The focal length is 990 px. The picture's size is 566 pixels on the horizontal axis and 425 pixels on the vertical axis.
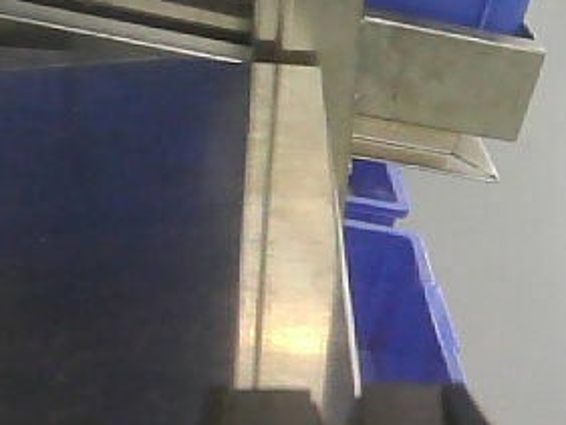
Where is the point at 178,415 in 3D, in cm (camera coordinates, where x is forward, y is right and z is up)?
(31.5, -3.3, -6.4)

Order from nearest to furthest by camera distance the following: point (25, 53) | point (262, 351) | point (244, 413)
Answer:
point (244, 413) → point (262, 351) → point (25, 53)

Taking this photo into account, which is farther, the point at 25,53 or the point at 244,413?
the point at 25,53

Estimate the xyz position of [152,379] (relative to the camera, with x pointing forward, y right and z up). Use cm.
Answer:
(32.6, -4.2, -5.4)

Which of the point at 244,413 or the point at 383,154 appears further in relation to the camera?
the point at 383,154

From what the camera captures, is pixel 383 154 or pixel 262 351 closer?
pixel 262 351

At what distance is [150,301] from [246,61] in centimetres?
26.3

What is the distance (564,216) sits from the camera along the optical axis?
1.993 metres

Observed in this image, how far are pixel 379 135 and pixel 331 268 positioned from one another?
0.290m

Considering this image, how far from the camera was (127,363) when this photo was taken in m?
0.333

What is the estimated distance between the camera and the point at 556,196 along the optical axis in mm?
2070

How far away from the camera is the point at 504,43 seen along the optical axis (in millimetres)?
629

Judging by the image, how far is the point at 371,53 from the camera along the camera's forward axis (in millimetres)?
629

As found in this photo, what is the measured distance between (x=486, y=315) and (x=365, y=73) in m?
1.107

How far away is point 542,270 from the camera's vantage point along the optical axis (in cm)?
181.0

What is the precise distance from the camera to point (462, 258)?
1830 mm

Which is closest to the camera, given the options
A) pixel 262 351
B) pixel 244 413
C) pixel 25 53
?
pixel 244 413

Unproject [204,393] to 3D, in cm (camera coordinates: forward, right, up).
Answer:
(32.2, -2.5, -5.8)

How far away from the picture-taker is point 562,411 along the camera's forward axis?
1463mm

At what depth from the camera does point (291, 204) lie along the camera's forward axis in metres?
0.433

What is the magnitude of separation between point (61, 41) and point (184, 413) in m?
0.330

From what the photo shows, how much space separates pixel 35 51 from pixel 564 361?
1.211 meters

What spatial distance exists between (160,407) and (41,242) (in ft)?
0.358
